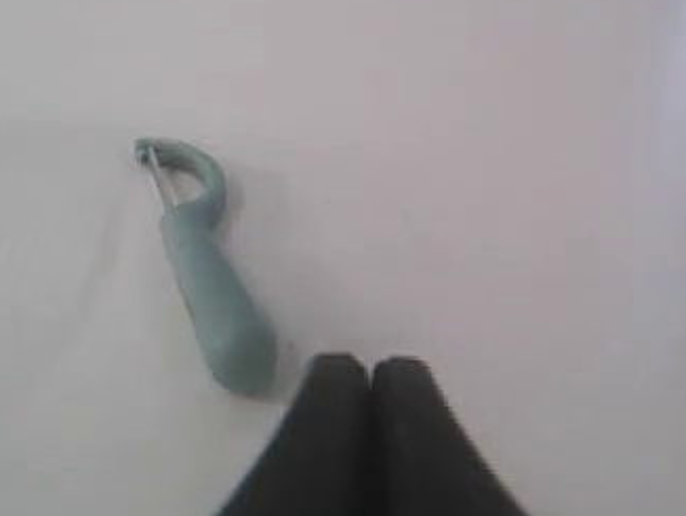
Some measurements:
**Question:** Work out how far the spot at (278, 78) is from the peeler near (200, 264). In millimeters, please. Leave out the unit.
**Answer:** 177

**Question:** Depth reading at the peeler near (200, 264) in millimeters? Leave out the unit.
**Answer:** 388

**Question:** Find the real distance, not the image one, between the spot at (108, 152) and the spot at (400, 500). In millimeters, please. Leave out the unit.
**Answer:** 408

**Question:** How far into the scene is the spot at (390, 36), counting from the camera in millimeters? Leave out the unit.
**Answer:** 582

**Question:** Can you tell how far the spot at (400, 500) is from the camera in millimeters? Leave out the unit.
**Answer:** 88

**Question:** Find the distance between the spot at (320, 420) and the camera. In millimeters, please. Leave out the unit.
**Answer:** 100

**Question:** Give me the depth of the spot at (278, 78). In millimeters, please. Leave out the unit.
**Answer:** 537

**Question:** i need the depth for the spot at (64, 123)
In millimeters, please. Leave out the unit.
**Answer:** 495

